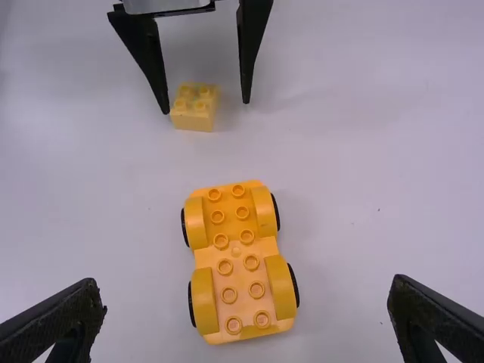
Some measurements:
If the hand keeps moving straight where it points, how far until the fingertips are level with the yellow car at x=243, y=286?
~54 mm
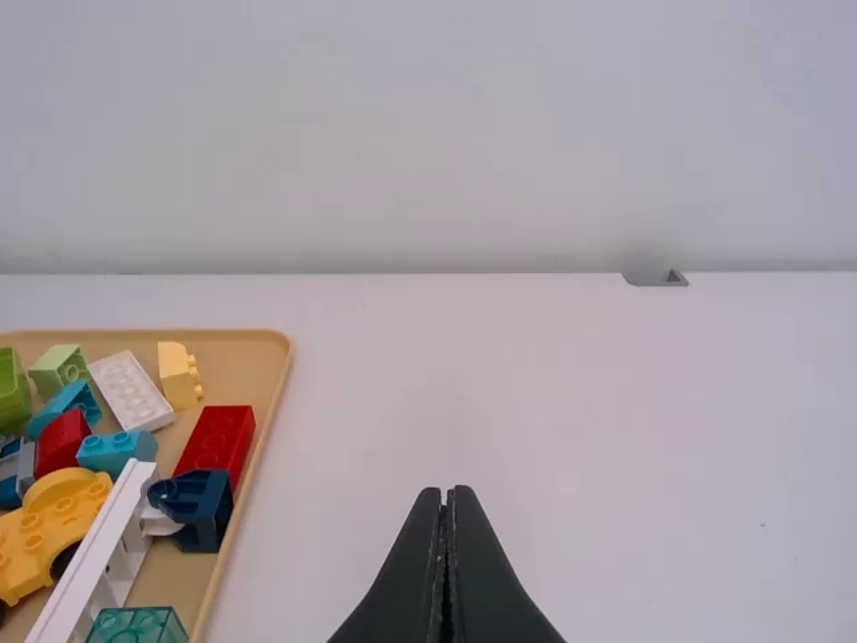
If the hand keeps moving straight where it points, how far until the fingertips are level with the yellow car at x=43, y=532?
~124 mm
